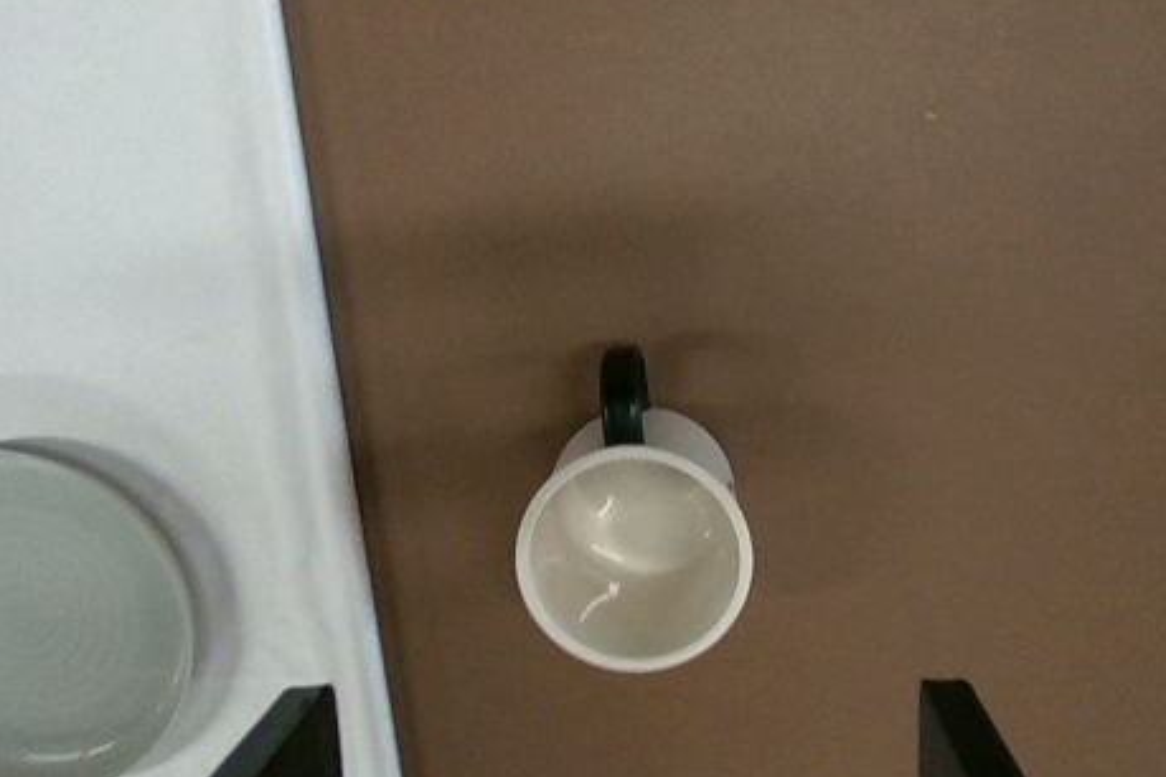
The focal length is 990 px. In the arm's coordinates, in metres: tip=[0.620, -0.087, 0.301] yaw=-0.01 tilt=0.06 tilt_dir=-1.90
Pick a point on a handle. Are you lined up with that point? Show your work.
Handle: at (623, 377)
Where the gripper would land: (677, 356)
Offset right in the picture ≈ -0.023 m
Offset up in the picture ≈ -0.001 m
Picture right, in the arm's axes = (cos(yaw), sin(yaw)) = (cos(-0.01), sin(-0.01)) = (1.000, -0.010)
Picture up, in the arm's axes = (-sin(yaw), cos(yaw)) = (0.010, 1.000)
Move = offset right × picture right + offset up × picture up = -0.023 × (1.000, -0.010) + (-0.001) × (0.010, 1.000) = (-0.023, -0.001) m
Target = tip + move = (0.620, -0.087) + (-0.023, -0.001) = (0.597, -0.088) m
Distance to move = √((-0.023)² + (-0.001)²) = 0.023 m
Lined up (within 0.02 m)? 0.023 ≥ 0.02, so no
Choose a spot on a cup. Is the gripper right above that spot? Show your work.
Cup: at (633, 534)
Where the gripper would land: (677, 356)
Offset right in the picture ≈ -0.023 m
Offset up in the picture ≈ -0.087 m
Picture right, in the arm's axes = (cos(yaw), sin(yaw)) = (cos(-0.01), sin(-0.01)) = (1.000, -0.010)
Picture up, in the arm's axes = (-sin(yaw), cos(yaw)) = (0.010, 1.000)
Move = offset right × picture right + offset up × picture up = -0.023 × (1.000, -0.010) + (-0.087) × (0.010, 1.000) = (-0.024, -0.087) m
Target = tip + move = (0.620, -0.087) + (-0.024, -0.087) = (0.596, -0.174) m
Distance to move = √((-0.024)² + (-0.087)²) = 0.090 m
Lined up (within 0.02 m)? 0.090 ≥ 0.02, so no
